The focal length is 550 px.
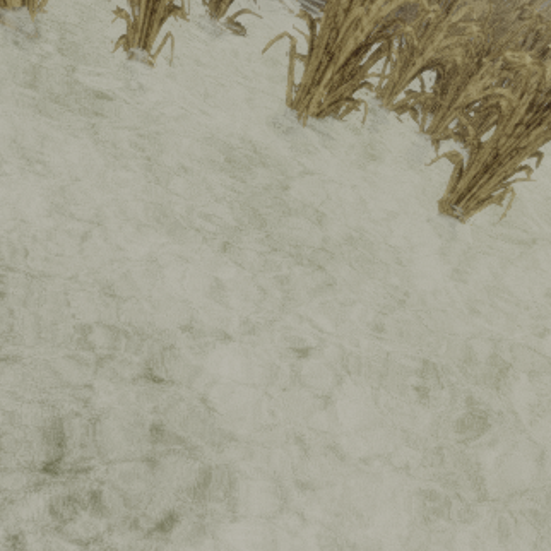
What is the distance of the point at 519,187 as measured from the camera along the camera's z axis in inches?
277

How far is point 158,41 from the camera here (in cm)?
570

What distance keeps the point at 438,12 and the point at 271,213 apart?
2280 millimetres

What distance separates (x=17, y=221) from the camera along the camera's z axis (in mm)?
3610

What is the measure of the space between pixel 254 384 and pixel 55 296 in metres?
1.35

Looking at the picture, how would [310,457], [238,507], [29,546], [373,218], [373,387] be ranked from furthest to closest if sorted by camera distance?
[373,218] → [373,387] → [310,457] → [238,507] → [29,546]

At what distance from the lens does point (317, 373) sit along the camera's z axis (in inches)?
150

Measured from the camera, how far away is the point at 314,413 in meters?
3.57

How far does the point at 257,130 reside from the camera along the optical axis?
546 cm

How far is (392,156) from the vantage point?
6236 millimetres

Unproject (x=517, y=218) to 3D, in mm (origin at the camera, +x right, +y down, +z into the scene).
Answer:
(2740, -576, 6532)

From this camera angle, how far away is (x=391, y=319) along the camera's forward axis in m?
4.51

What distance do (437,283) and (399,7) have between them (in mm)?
3735

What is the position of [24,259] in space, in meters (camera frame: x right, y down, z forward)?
(-1.55, -0.07, 3.44)

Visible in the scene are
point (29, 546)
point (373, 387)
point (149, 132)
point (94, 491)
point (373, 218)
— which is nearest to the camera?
point (29, 546)

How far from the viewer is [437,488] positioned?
140 inches

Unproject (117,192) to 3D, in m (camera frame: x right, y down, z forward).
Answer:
(-1.16, -0.56, 4.16)

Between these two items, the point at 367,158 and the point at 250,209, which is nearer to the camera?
the point at 250,209

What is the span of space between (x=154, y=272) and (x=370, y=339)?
5.60ft

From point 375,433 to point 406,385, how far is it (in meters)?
0.57

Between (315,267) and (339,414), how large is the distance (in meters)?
1.34

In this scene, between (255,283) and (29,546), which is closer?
(29,546)

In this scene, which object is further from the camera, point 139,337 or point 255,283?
point 255,283
